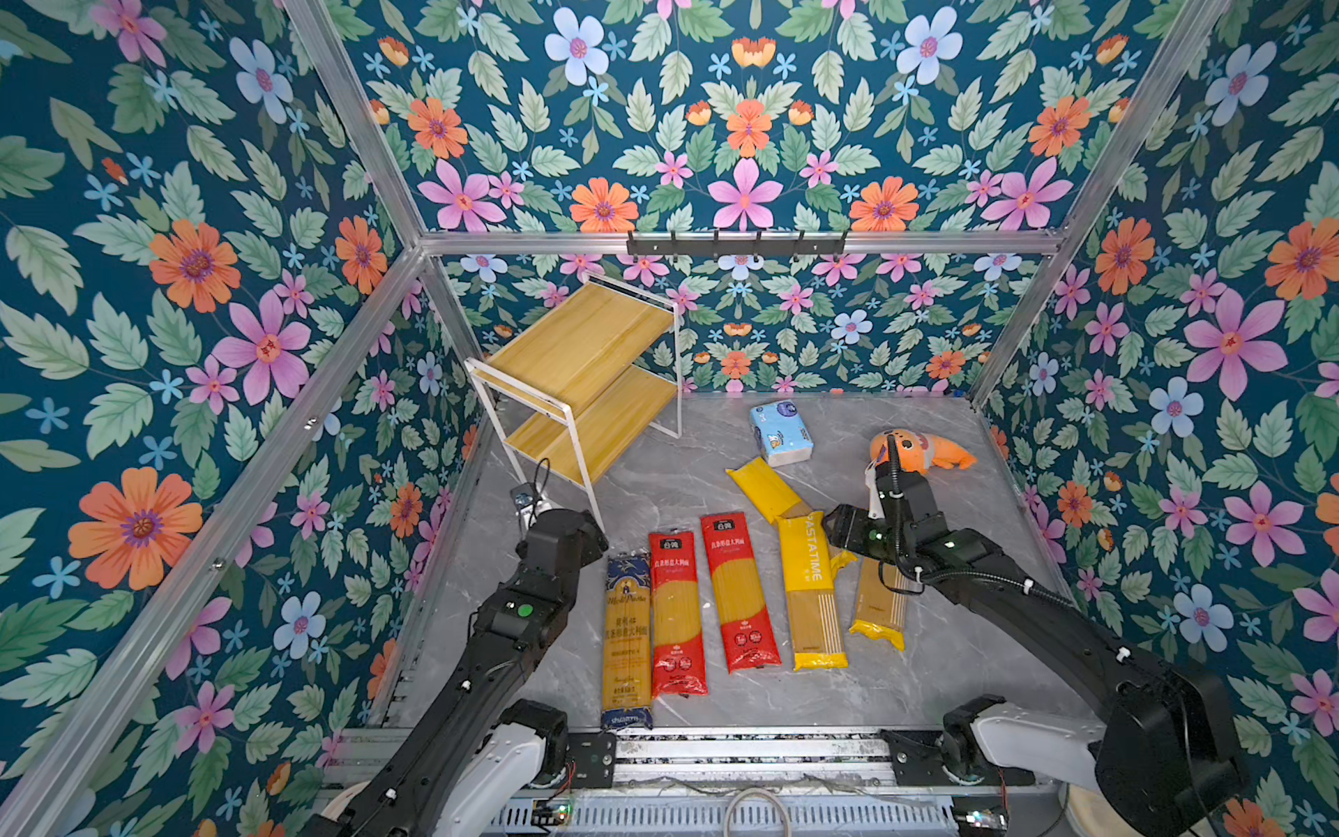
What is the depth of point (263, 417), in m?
0.66
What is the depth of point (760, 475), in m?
1.06
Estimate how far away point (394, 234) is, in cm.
91.7
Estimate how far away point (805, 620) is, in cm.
87.0
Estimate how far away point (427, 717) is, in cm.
47.0
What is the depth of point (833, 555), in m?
0.94
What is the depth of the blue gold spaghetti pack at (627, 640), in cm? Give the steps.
Opposite edges: (627, 551), (627, 728)
Physical size: about 28.8 cm
Size in the image = 728 - 551 = 177 px
Focal length: about 510 px
Depth = focal length * physical size / size in the image = 510 * 28.8 / 177 = 83.0 cm
